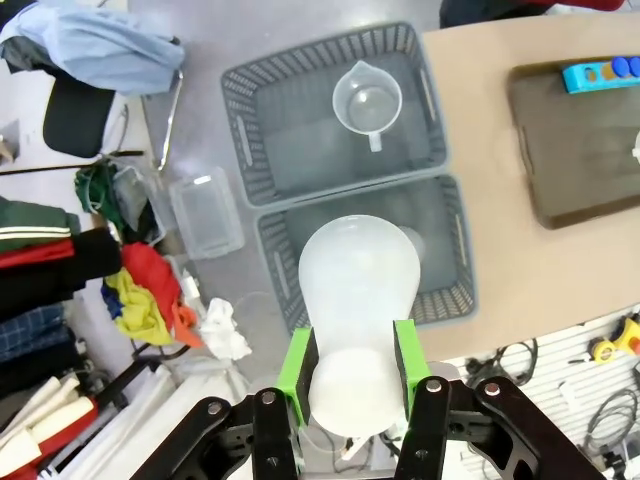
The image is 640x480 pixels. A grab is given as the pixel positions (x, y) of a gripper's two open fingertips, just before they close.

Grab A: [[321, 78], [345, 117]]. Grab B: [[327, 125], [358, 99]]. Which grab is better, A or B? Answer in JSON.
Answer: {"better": "B", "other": "finger_hits_object"}

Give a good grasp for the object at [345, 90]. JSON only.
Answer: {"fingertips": [[332, 79], [367, 93]]}

